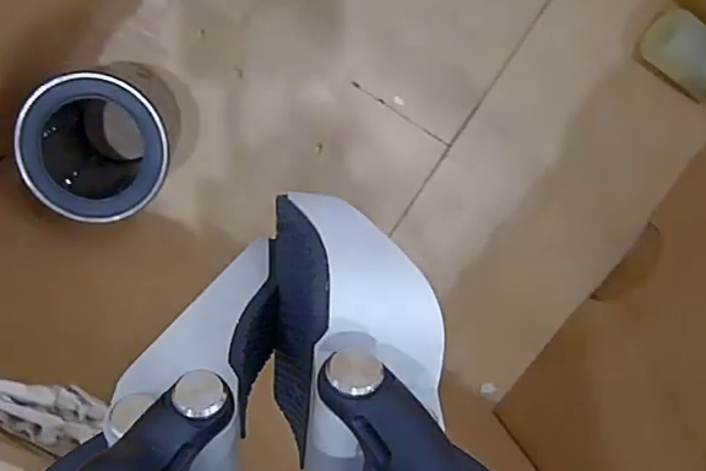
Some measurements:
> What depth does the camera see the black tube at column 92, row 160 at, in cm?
about 22.6cm
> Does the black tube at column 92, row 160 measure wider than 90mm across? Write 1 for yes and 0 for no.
0
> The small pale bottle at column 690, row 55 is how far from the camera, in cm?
about 25.3cm
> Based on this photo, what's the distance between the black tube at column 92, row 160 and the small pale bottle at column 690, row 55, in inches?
about 10.4in
